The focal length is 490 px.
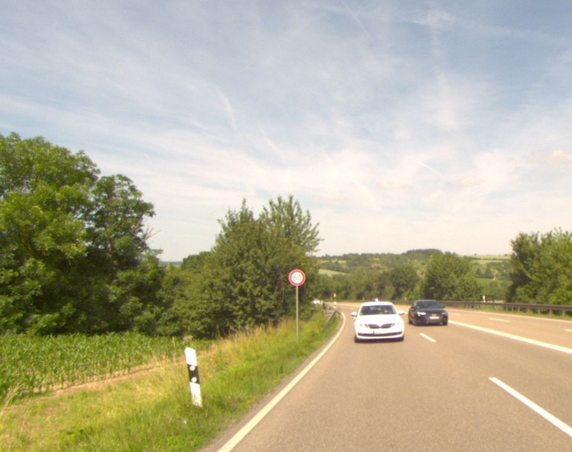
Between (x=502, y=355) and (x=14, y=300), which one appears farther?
(x=14, y=300)

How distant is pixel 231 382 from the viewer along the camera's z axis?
10345 millimetres

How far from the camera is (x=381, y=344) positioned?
16717mm

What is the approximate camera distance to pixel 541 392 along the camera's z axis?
7.26m

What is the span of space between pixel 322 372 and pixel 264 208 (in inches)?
1065

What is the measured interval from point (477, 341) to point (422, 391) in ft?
31.7

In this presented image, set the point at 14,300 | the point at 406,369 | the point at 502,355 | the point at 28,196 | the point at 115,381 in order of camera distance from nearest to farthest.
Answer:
the point at 406,369 → the point at 502,355 → the point at 115,381 → the point at 14,300 → the point at 28,196

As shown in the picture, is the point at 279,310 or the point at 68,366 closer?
the point at 68,366

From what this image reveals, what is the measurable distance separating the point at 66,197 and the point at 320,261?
130 feet

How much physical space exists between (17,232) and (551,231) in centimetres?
3974

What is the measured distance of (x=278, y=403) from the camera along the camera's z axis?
7943 millimetres

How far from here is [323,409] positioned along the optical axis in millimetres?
7135

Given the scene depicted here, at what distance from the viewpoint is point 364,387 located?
28.6 ft

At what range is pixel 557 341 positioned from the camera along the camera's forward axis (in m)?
15.5

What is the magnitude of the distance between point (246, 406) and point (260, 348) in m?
9.60

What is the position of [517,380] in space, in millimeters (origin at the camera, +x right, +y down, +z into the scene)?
(4500, 2944, 8441)

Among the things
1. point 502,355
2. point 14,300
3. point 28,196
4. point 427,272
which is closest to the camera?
point 502,355

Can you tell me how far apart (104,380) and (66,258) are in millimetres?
19091

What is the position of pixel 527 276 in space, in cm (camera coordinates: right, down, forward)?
(2248, 447, 4164)

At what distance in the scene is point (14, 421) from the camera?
36.5ft

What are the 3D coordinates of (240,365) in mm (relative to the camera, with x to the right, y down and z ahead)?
(-1258, 4231, 14893)

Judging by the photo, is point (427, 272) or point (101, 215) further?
point (427, 272)

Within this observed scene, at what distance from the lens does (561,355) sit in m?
11.6
